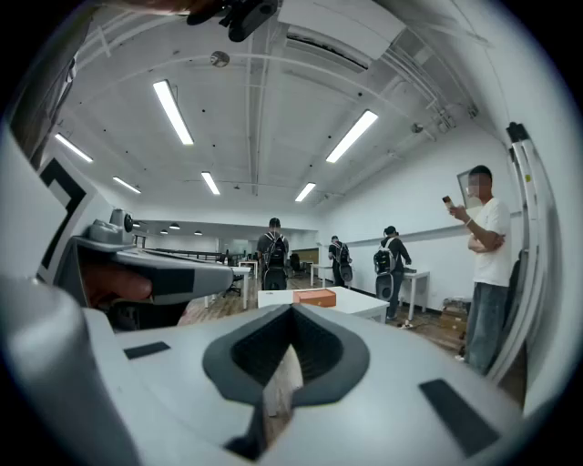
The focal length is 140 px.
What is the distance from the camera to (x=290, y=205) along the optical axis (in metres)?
5.39

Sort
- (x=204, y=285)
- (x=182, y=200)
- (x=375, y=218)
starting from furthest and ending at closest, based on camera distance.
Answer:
1. (x=182, y=200)
2. (x=375, y=218)
3. (x=204, y=285)

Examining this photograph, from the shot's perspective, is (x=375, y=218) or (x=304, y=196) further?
(x=304, y=196)

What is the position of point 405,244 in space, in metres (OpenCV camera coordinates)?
(2.234, 0.158, 2.290)

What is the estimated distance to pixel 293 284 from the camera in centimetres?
464.9

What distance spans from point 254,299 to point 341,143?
351.2 centimetres

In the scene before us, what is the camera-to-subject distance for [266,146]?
8.777ft

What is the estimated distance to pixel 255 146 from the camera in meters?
2.70

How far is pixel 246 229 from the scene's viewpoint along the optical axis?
17.585ft

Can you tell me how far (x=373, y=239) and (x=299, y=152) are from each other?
109.20 inches

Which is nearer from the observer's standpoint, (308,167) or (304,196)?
(308,167)

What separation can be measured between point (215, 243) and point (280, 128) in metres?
4.62

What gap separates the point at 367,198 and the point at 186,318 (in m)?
4.57

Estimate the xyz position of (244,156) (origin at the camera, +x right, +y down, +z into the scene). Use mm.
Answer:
(-1224, -2024, 3071)

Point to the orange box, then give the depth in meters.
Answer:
[314,298], 0.744 meters

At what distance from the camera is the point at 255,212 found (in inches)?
197.98

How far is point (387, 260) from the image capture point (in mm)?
1908

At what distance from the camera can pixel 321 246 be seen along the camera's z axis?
562.1 cm
